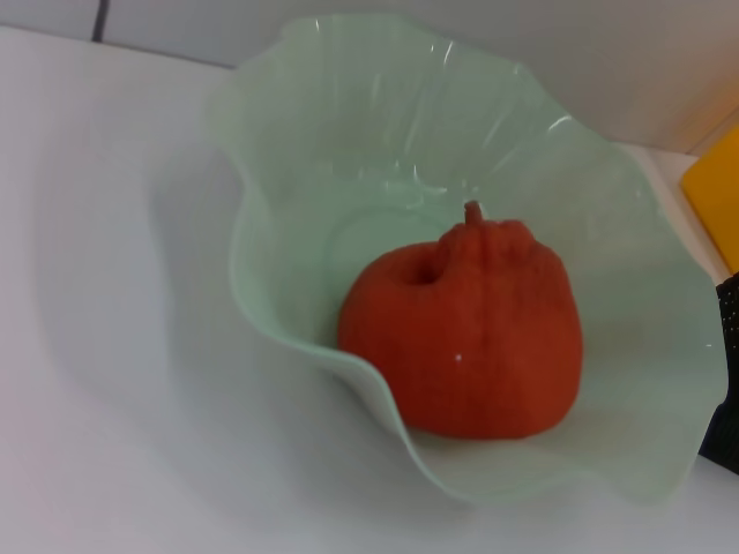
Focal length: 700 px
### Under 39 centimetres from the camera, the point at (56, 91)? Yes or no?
yes

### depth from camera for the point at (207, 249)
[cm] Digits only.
26.8

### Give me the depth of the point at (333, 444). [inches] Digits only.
9.6

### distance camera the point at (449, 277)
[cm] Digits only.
23.2

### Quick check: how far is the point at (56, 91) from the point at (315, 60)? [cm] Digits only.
10.3

